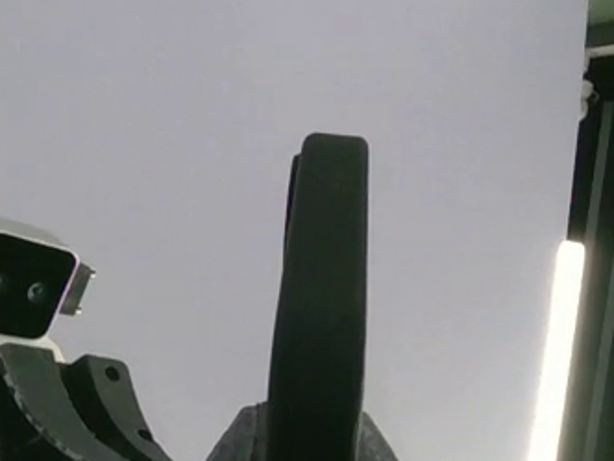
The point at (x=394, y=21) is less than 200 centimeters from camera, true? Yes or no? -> Yes
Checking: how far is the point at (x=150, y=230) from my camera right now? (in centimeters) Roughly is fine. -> 80 centimeters
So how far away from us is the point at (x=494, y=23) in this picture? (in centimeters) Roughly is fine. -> 89 centimeters
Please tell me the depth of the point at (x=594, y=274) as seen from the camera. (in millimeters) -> 2610 millimeters
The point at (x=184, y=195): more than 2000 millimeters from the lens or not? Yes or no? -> No
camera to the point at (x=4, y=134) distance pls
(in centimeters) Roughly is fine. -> 75 centimeters
